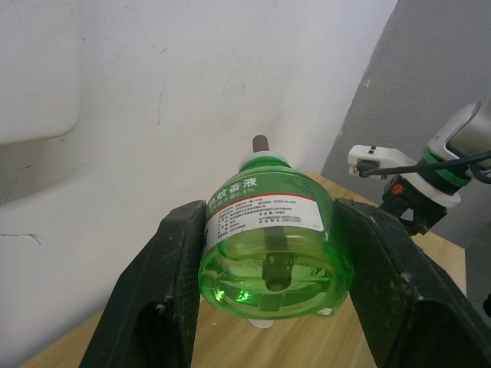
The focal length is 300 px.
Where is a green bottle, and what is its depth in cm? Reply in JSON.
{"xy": [275, 264], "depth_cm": 7.6}
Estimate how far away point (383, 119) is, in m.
0.68
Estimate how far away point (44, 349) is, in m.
0.21
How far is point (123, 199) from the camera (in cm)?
22.2
